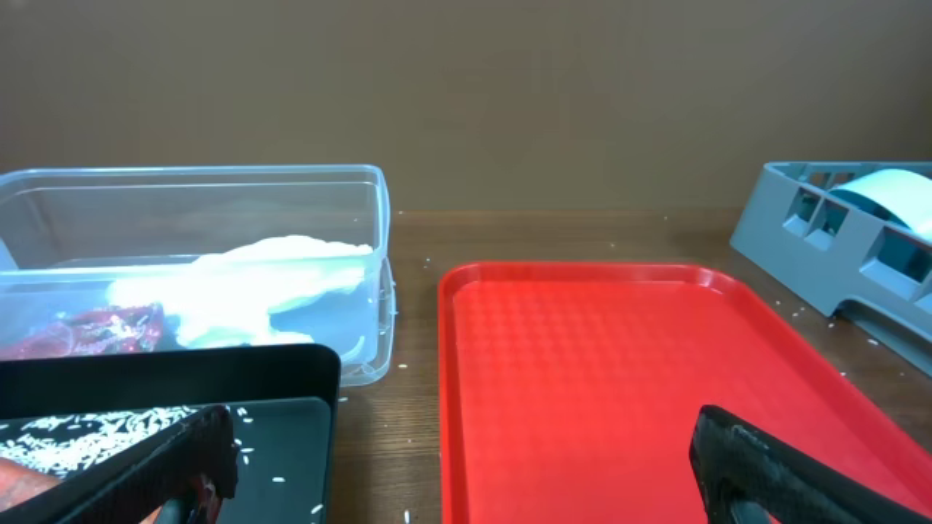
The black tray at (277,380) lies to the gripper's left.
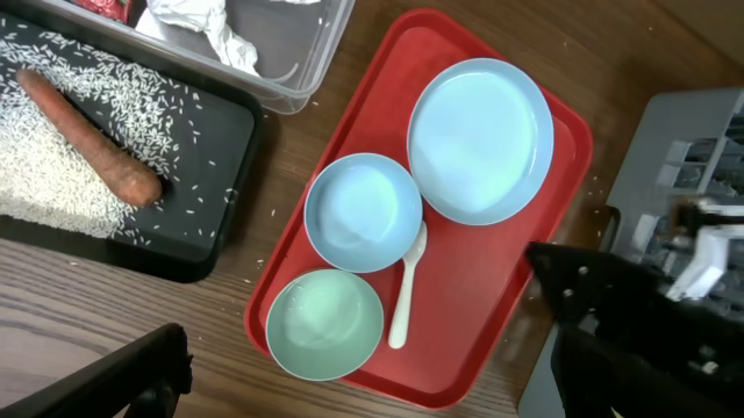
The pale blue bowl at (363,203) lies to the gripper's left.
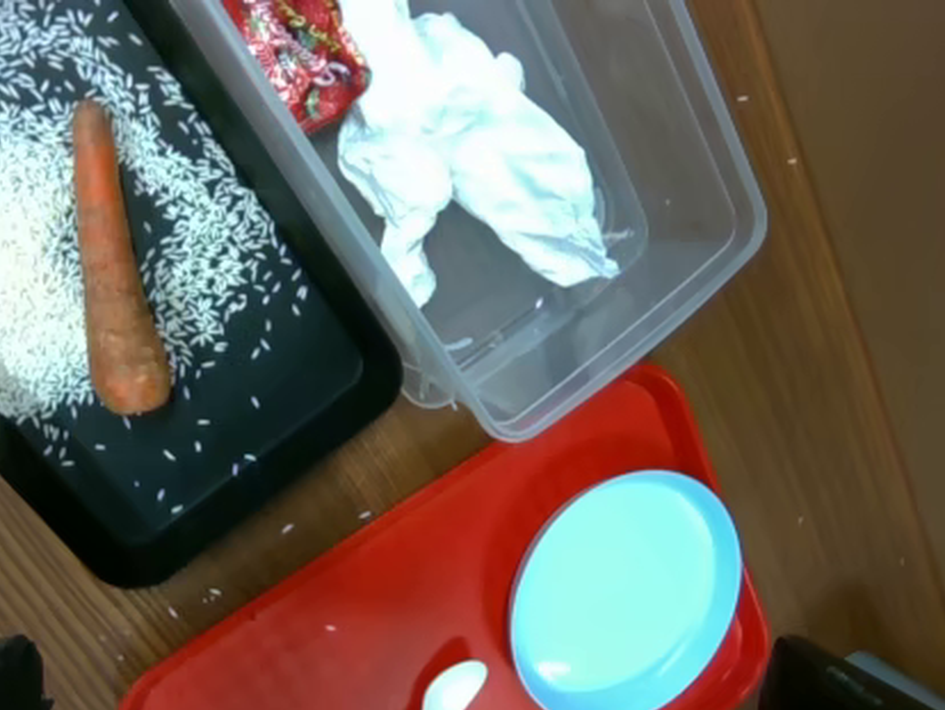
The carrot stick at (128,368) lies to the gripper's left.
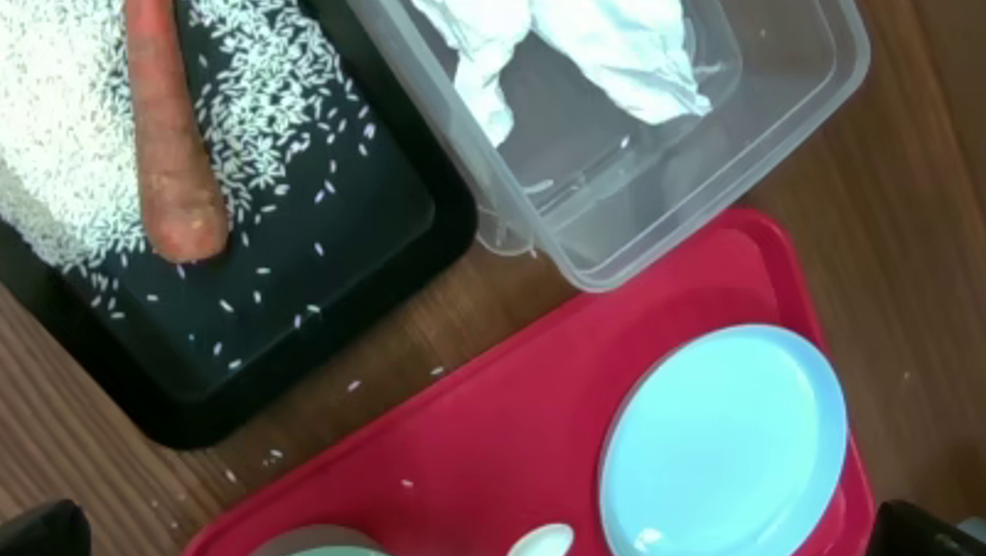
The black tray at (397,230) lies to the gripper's left.
